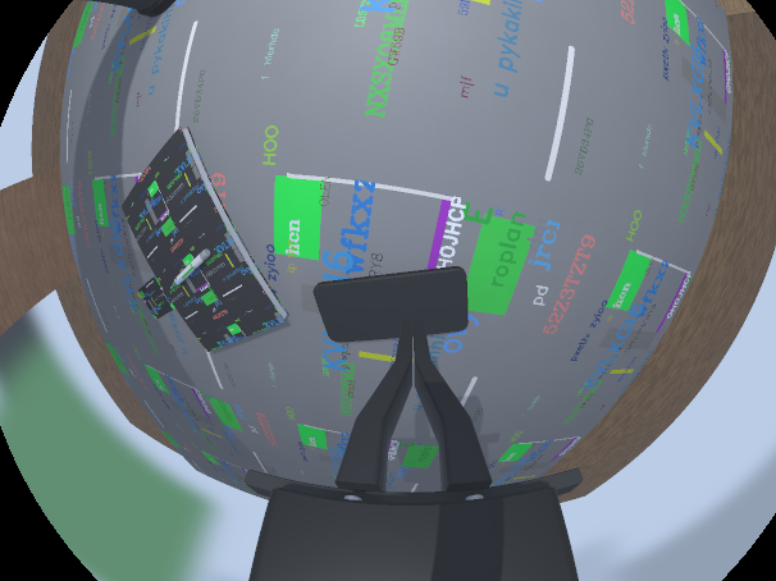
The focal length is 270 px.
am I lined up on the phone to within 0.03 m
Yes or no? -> No.
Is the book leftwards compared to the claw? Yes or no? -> Yes.
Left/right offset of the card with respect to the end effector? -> Left by 0.362 m.
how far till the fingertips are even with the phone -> 0.097 m.
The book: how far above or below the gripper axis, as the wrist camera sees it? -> Up by 0.042 m.
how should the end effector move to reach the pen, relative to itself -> Left by 0.230 m / up by 0.000 m / forward by 0.086 m.
